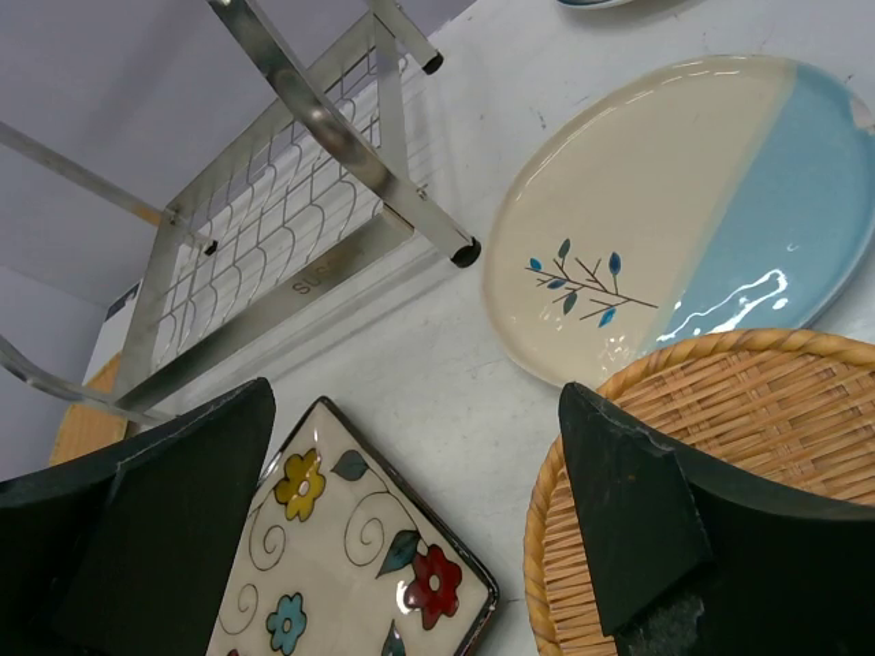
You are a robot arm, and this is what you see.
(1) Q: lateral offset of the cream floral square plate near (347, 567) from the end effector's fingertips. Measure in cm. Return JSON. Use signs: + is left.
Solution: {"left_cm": 4.8}
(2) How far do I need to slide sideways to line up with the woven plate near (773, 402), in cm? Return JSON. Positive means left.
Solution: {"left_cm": -13.6}
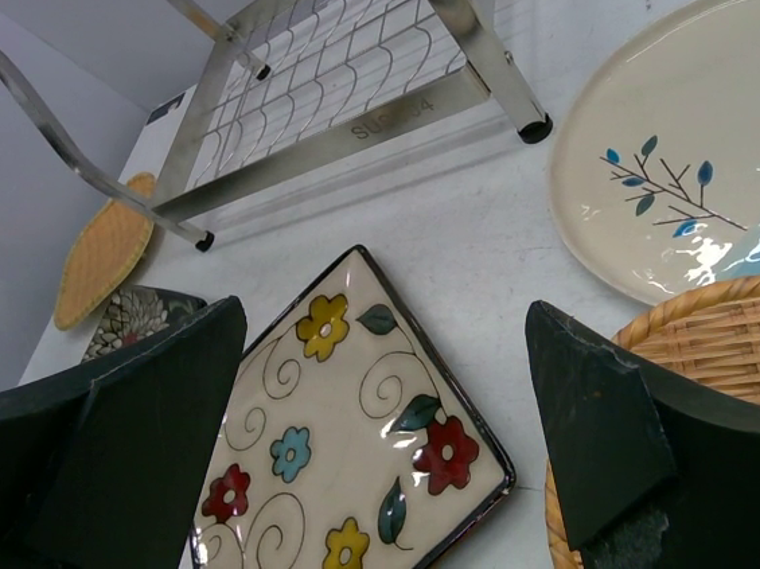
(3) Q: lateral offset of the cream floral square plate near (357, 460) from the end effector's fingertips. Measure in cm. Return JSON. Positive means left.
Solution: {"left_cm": 2.3}
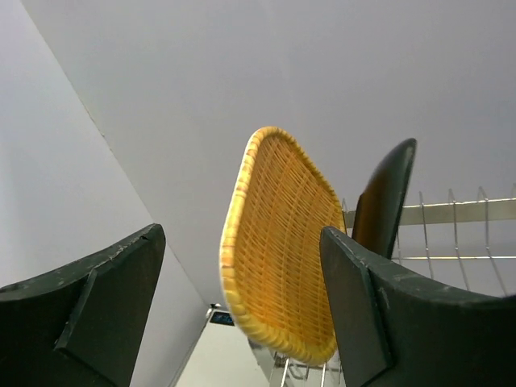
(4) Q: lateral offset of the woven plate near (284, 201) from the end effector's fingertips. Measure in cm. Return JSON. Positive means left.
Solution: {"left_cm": -3.4}
